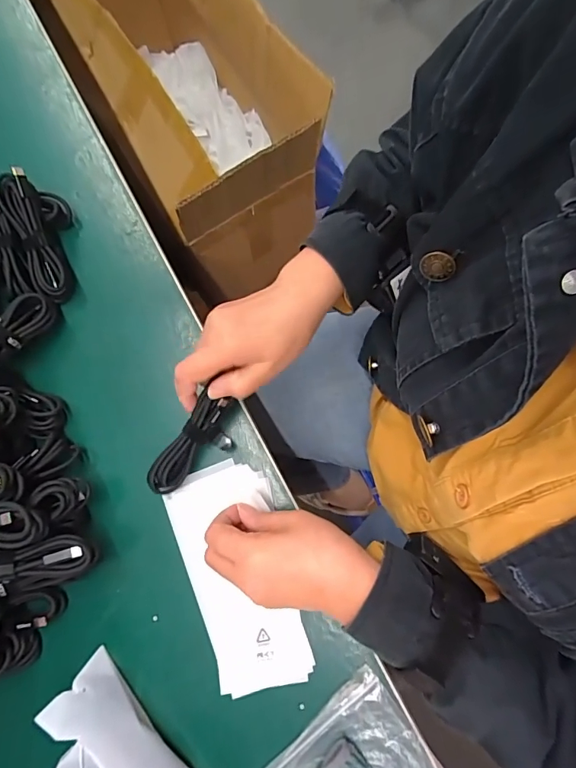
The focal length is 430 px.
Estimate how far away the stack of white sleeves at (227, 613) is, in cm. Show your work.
Edge pixels: (208, 466), (272, 688)
Physical size ≈ 19.6 cm
Size in the image = sqrt((272 - 208)^2 + (688 - 466)^2) = 231 px
Distance = focal length * physical size / size in the image = 430 * 19.6 / 231 = 36.5 cm
